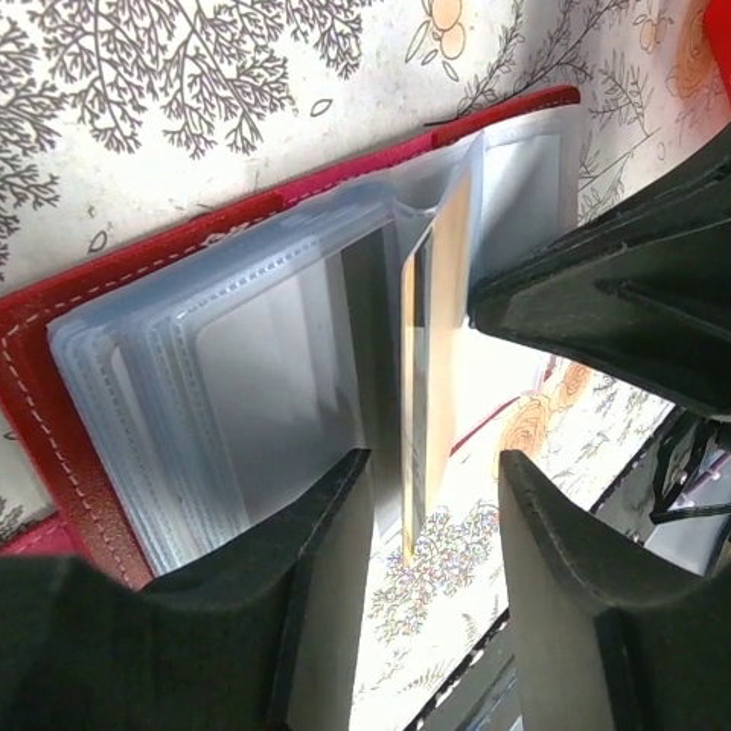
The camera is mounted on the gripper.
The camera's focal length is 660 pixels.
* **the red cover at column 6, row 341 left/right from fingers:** left 6.4 cm
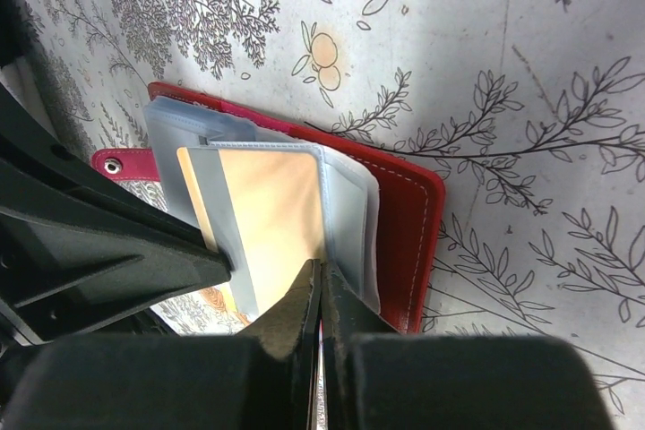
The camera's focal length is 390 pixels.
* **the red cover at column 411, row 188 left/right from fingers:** right 2.5 cm
